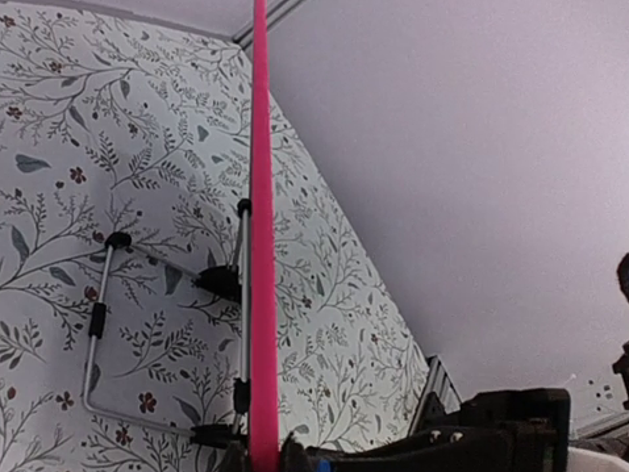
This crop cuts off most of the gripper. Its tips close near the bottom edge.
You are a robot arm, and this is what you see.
(1) Before grasping the pink strip, what lateral and vertical alignment move is needed?
Solution: Right: 0.0 centimetres and up: 1.3 centimetres.
(2) What's the approach distance from the fingertips to the pink strip?
Solution: Roughly 1.8 centimetres.
